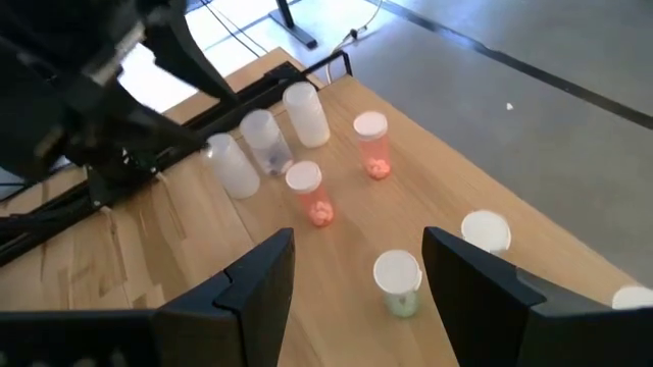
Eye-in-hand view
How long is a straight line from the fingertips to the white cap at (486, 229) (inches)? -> ~4.3 inches
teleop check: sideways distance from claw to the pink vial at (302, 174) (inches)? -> 1.3 inches left
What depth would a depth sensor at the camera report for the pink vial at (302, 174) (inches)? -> ~9.7 inches
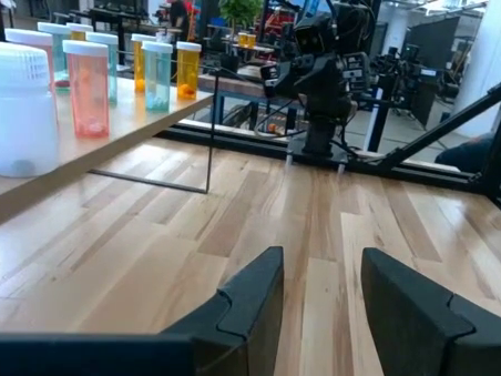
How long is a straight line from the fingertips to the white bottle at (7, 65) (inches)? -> ~6.8 inches
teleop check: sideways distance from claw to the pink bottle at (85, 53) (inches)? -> 5.7 inches left
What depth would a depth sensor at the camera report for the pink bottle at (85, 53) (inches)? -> ~9.0 inches
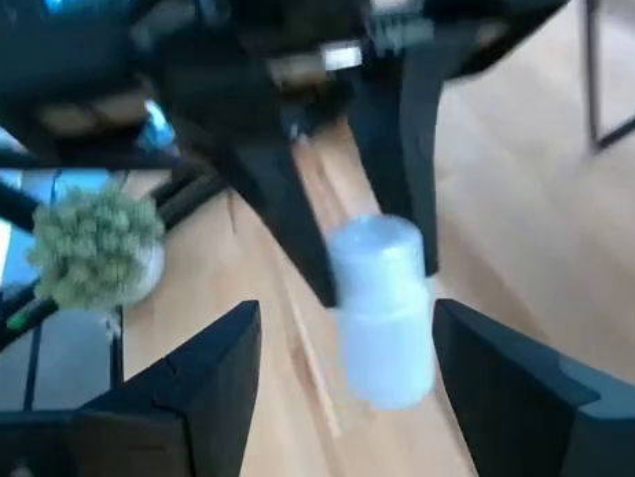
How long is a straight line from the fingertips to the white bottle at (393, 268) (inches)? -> ~1.1 inches
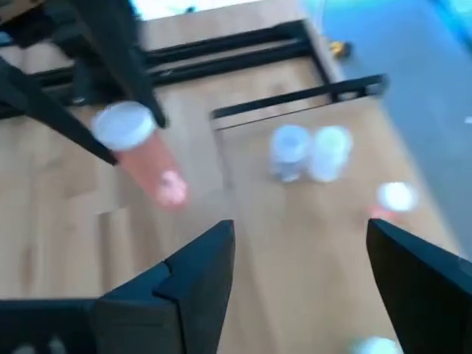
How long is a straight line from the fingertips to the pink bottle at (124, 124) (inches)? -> ~4.0 inches
